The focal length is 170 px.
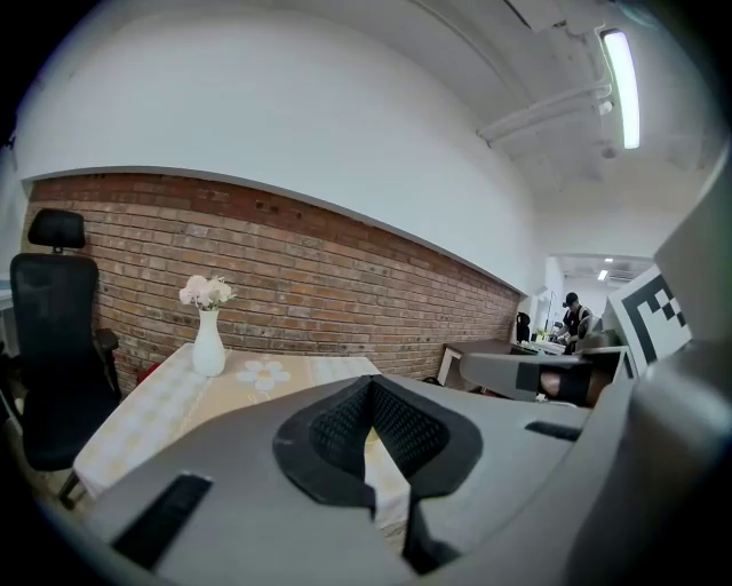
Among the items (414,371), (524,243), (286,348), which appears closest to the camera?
(286,348)

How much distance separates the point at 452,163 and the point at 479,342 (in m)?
1.642

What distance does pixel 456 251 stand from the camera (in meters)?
1.101

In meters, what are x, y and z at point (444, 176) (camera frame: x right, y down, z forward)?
(0.520, -0.773, 0.990)

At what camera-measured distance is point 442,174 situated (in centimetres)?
97.8

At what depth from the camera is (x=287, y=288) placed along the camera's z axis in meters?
0.792

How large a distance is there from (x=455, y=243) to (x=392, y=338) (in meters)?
0.775

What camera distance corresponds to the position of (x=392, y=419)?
0.266ft

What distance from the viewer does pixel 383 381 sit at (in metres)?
0.097

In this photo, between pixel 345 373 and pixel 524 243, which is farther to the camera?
pixel 524 243

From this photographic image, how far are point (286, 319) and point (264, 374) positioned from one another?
34.0cm

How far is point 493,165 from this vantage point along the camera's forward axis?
130.8 centimetres

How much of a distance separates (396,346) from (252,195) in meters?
1.197

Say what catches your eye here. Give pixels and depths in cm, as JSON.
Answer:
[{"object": "table", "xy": [276, 379], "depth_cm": 49.3}]

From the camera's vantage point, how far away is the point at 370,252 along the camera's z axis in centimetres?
96.5

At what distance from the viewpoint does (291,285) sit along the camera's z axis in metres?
0.798

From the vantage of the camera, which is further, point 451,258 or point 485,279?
point 485,279

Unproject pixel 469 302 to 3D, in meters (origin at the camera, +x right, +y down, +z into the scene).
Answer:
(0.949, 0.110, 1.472)
